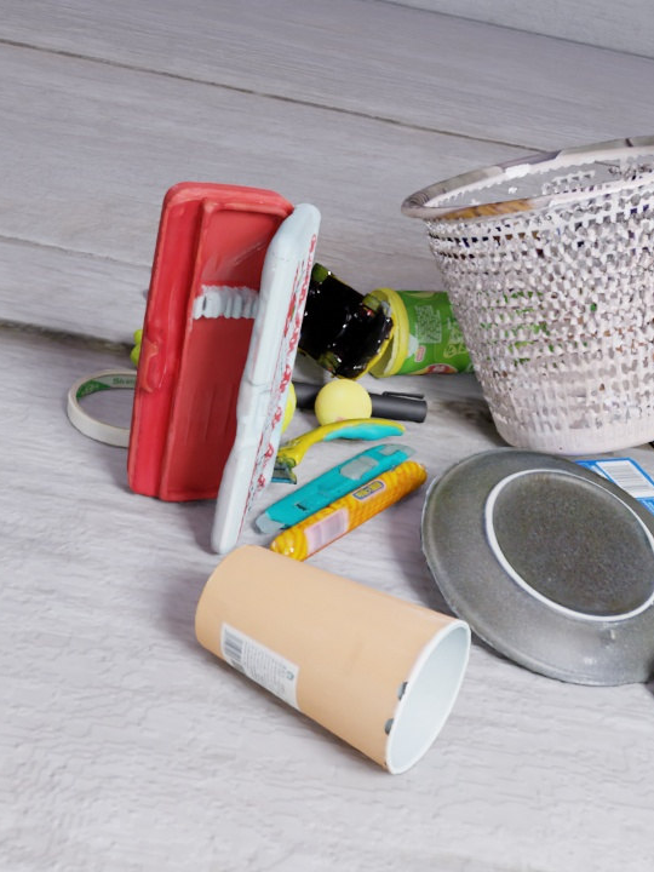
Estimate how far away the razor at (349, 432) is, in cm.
74.7
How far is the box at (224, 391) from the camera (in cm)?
62.5
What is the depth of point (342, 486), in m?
0.723
